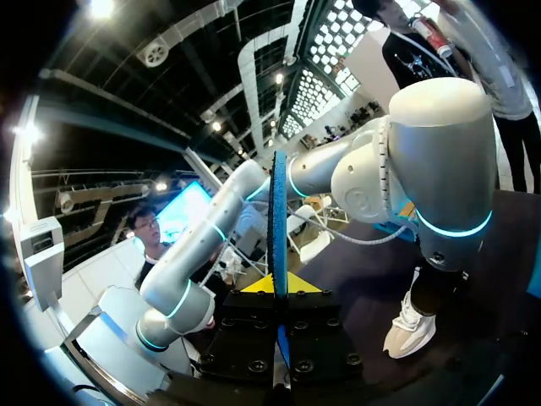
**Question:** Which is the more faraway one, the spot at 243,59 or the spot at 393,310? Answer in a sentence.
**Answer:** That would be the spot at 243,59.

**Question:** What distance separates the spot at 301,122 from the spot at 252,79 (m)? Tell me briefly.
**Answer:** Roughly 3.33 m.

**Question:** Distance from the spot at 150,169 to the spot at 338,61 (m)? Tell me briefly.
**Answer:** Approximately 8.30 m.

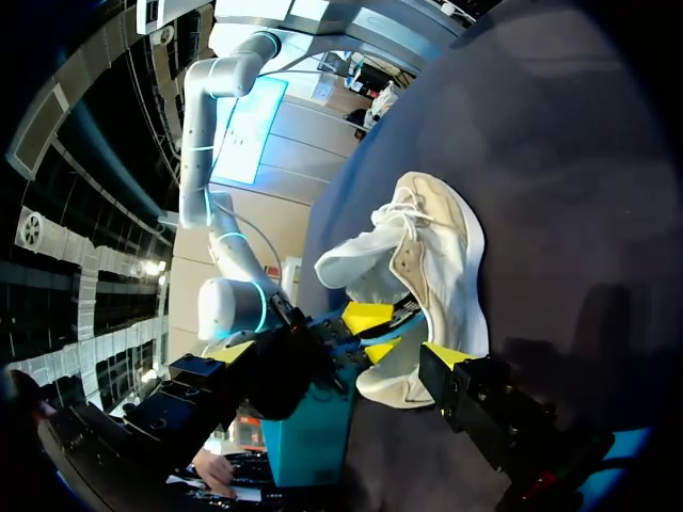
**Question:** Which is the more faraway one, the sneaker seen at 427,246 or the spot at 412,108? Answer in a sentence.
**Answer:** That would be the spot at 412,108.

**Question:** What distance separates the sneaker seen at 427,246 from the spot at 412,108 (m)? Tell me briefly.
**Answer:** Roughly 0.39 m.

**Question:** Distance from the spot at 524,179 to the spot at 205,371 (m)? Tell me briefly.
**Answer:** Approximately 0.29 m.

